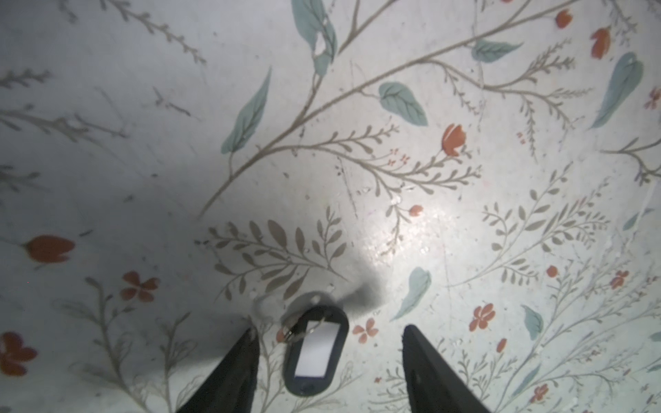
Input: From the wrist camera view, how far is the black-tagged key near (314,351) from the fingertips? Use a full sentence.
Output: From the fingertips, the distance to the black-tagged key near (314,351) comes to 1.4 centimeters.
